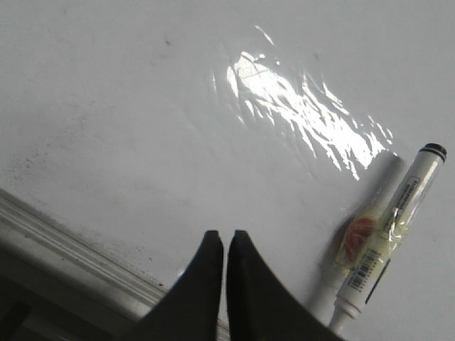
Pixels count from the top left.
Q1. How far off is the marker at (394, 230) from whoever took this picture?
A1. 19.4cm

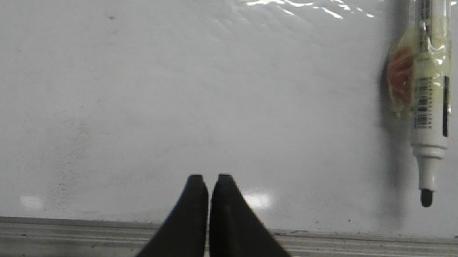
Q2. How far off is the board at (117, 78) from whoever took this picture?
A2. 20.6cm

